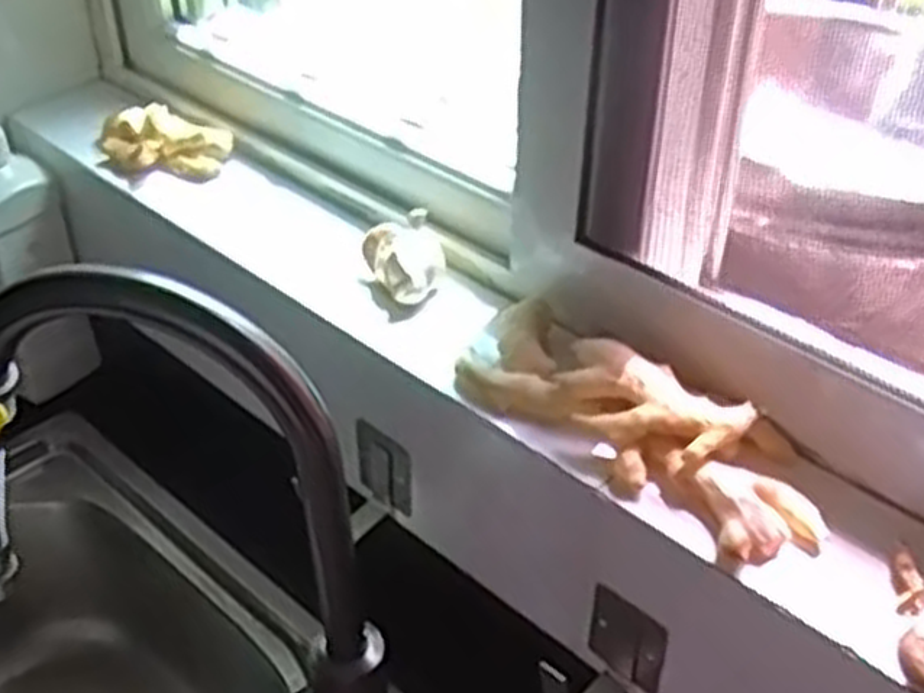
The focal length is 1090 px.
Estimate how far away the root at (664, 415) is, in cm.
59.7
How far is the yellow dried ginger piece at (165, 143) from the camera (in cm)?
84.4
